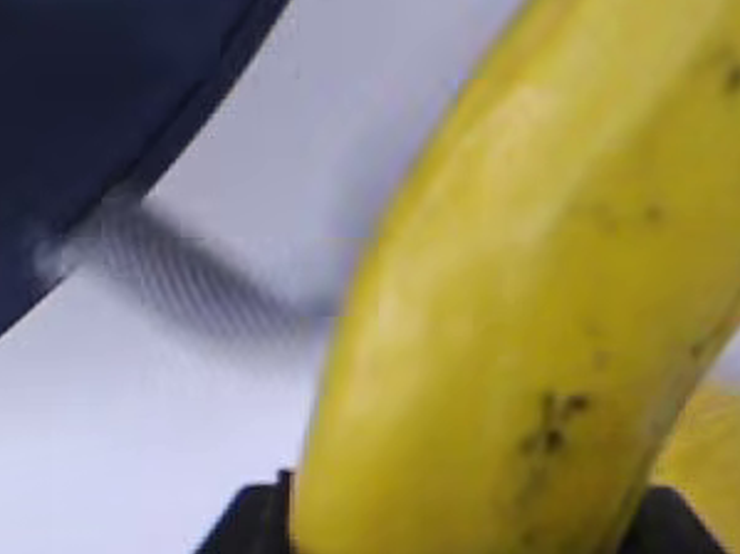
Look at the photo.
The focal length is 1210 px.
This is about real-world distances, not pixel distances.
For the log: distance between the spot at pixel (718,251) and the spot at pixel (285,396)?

about 24.1 centimeters

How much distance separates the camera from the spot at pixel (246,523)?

about 10.7 centimeters

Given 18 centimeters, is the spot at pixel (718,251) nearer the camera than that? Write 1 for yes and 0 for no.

1

